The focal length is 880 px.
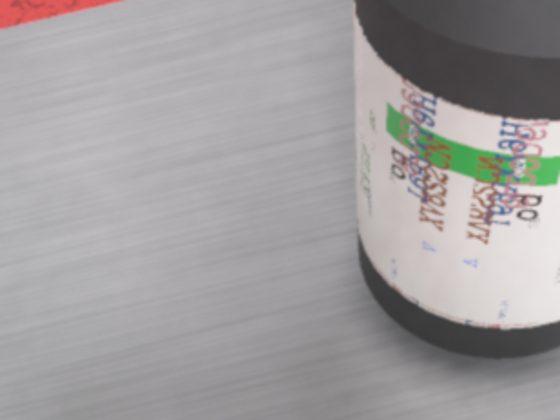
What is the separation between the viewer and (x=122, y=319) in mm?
233

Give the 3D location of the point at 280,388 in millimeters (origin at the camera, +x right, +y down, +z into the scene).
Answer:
(0, 44, 217)

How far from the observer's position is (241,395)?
0.216m

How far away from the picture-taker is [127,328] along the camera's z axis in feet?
0.759

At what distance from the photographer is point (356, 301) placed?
23.1cm

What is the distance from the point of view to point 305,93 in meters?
0.280

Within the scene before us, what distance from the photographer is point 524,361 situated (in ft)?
0.709

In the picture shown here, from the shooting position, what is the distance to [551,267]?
0.611ft

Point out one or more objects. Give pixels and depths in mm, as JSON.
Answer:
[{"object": "bottle", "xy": [530, 73], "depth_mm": 145}]

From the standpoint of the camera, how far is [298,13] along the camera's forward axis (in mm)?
303
